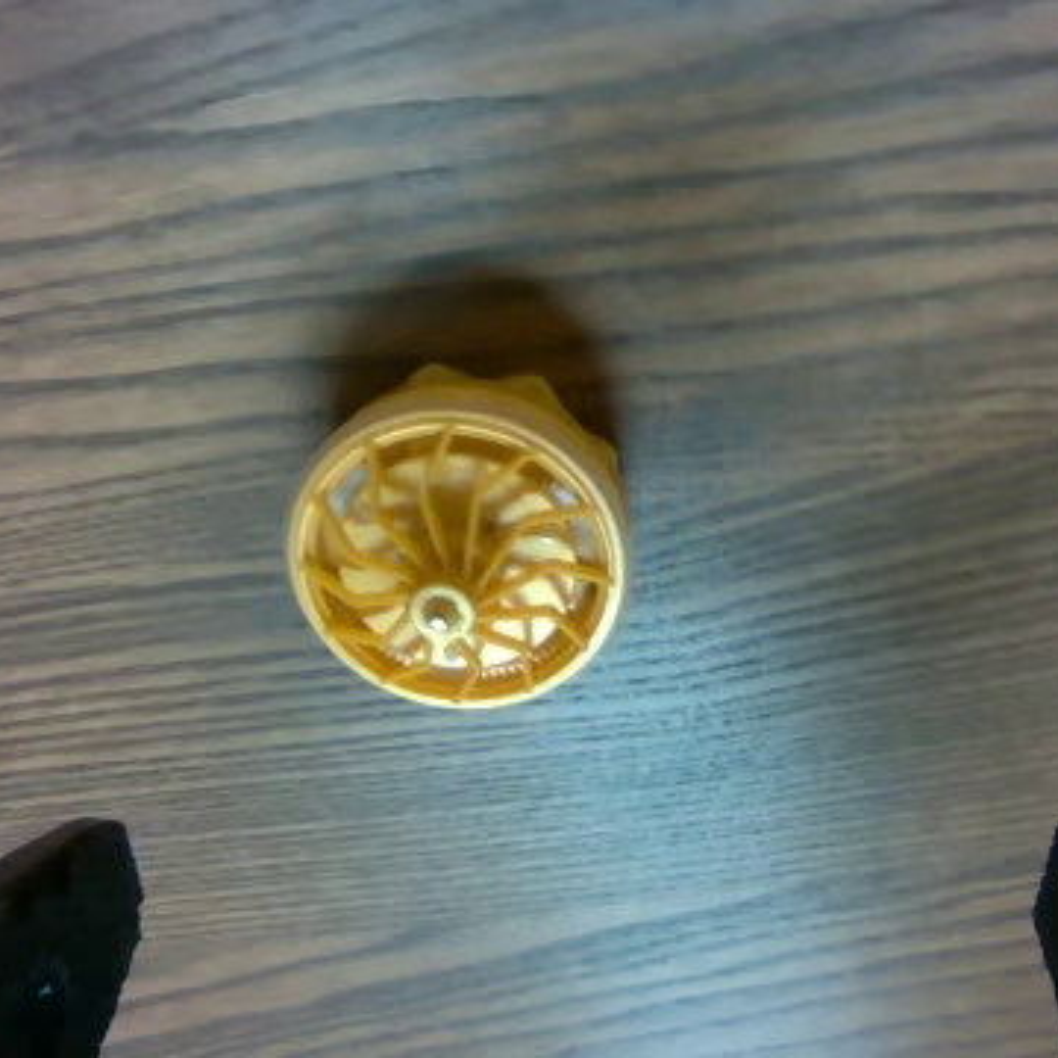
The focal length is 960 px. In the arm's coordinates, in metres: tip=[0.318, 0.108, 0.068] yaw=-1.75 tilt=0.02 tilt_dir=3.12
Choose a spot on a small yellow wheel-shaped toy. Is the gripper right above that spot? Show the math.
Small yellow wheel-shaped toy: pixel (459, 509)
Where the gripper would land: (573, 604)
Offset right in the image ≈ -0.017 m
Offset up in the image ≈ 0.014 m
Image right, in the arm's axes = (cos(yaw), sin(yaw)) = (cos(-1.75), sin(-1.75)) = (-0.178, -0.984)
Image up, in the arm's axes = (-sin(yaw), cos(yaw)) = (0.984, -0.178)
Move = offset right × image right + offset up × image up = -0.017 × (-0.178, -0.984) + 0.014 × (0.984, -0.178) = (0.017, 0.014) m
New position = tip + move = (0.318, 0.108) + (0.017, 0.014) = (0.335, 0.122) m
Distance to move = √(0.017² + 0.014²) = 0.022 m
Lined up (within 0.02 m)? 0.022 ≥ 0.02, so no
